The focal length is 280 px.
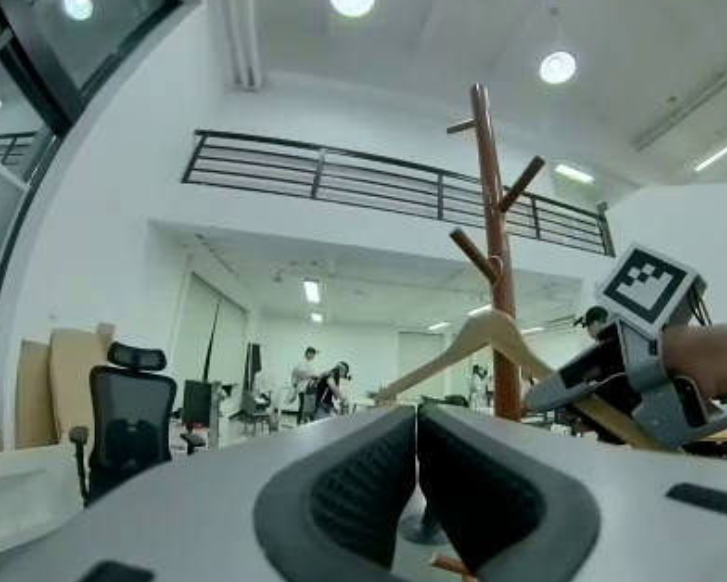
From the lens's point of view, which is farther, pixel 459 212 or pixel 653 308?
pixel 459 212

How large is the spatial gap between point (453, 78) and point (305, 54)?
2430 millimetres

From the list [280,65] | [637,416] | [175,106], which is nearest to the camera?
[637,416]

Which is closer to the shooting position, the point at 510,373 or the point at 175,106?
the point at 510,373

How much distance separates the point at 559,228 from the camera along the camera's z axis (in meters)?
3.886

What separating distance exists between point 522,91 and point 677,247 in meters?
3.616

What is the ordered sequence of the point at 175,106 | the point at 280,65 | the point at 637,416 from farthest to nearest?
1. the point at 280,65
2. the point at 175,106
3. the point at 637,416

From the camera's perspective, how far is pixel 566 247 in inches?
140.53

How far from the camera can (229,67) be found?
3530 mm

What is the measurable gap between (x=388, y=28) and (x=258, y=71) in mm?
2099

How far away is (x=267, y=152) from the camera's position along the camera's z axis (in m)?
3.554

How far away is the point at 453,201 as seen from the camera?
3699 millimetres

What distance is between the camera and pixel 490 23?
9.103 feet

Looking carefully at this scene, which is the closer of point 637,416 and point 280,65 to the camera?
point 637,416

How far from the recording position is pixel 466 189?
373.7 centimetres

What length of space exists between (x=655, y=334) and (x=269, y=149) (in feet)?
13.943

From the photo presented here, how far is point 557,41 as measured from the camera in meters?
2.664

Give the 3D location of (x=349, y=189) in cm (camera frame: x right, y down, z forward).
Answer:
(-20.5, -130.7, 352.6)

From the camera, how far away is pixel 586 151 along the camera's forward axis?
4166 millimetres

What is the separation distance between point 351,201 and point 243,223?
53.16 inches

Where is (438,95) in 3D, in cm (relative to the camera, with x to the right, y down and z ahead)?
(118.2, -338.2, 404.9)

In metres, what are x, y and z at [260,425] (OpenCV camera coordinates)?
(-2.561, 3.247, 6.508)

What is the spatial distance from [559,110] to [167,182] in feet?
20.678
